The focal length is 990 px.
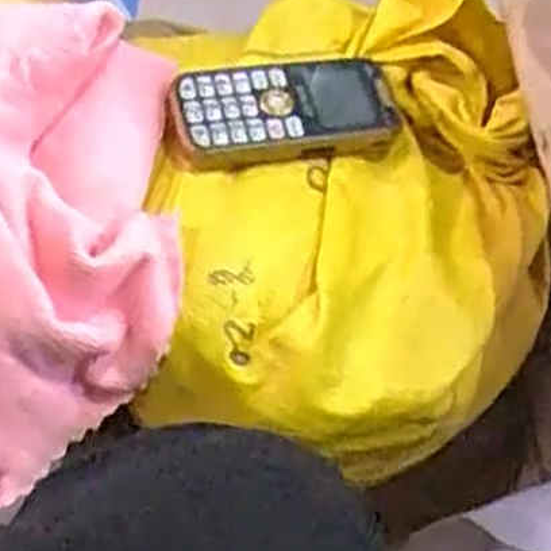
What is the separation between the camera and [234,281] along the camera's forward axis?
50.4cm

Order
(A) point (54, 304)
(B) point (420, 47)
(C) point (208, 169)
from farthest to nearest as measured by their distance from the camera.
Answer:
1. (B) point (420, 47)
2. (C) point (208, 169)
3. (A) point (54, 304)

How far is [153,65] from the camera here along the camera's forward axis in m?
0.537

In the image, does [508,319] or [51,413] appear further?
[508,319]

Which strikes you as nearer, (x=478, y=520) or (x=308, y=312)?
(x=308, y=312)

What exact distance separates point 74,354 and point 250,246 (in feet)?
0.342

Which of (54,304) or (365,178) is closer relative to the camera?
(54,304)

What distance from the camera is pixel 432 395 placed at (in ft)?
1.624

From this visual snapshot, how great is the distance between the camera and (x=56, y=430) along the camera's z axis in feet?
1.713

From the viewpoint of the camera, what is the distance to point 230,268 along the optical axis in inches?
19.90

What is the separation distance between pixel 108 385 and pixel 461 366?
182mm

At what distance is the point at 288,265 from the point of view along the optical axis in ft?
1.667

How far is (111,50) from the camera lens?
1.653 ft

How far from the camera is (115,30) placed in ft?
1.663

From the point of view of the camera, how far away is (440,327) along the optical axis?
0.510 metres

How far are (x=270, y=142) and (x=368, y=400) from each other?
15.1cm

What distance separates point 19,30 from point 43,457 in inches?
8.74

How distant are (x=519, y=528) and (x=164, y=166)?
0.893 ft

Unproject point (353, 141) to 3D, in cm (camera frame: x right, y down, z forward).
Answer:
(4.4, -7.6, 55.8)

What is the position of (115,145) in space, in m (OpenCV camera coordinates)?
(-0.086, -0.070, 0.530)

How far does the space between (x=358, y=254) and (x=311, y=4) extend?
0.649 feet

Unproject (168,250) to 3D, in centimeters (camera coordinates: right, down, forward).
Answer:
(-5.4, -1.3, 50.2)

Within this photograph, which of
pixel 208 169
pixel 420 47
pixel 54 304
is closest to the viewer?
pixel 54 304
